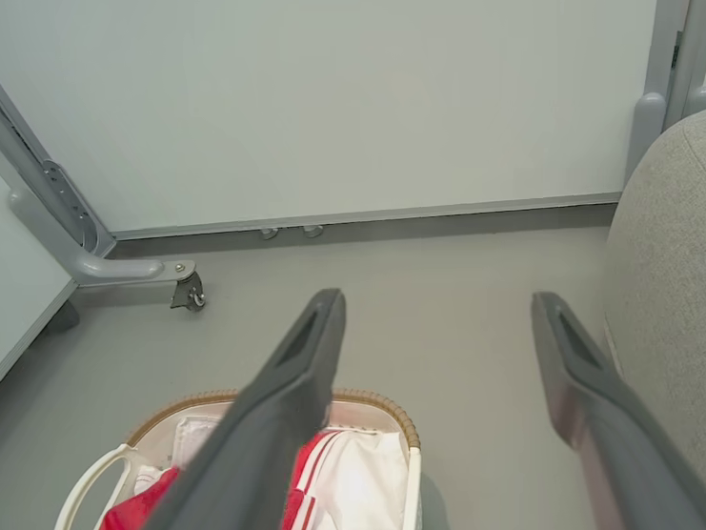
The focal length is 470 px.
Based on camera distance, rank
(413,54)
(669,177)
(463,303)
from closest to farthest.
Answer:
1. (669,177)
2. (413,54)
3. (463,303)

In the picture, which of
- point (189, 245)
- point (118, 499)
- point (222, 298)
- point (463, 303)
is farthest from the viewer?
point (189, 245)

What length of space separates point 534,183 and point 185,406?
564 mm

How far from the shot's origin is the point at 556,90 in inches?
23.83

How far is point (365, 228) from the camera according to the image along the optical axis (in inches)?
35.39

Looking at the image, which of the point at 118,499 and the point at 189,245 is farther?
the point at 189,245

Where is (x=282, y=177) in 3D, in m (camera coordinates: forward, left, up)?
(0.791, 0.112, 0.142)

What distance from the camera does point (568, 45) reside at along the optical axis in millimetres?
566

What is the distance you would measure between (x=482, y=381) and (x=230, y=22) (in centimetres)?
57.4

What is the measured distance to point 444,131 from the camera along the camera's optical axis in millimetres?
679

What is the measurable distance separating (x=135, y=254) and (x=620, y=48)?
928 mm

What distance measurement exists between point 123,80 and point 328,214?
1.168 feet

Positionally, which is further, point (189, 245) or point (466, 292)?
point (189, 245)

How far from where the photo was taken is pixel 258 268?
88.7cm

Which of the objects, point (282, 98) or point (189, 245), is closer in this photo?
point (282, 98)

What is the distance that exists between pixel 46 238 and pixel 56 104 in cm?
20.8

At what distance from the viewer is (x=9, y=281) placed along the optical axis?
743 millimetres

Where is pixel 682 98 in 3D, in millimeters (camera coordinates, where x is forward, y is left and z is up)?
(575, -445, 227)

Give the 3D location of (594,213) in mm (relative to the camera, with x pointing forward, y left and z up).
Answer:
(764, -417, 90)

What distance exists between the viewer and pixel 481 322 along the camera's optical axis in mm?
658

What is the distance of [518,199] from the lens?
2.389 ft

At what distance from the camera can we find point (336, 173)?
30.11 inches

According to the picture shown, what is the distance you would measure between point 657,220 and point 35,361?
940 mm
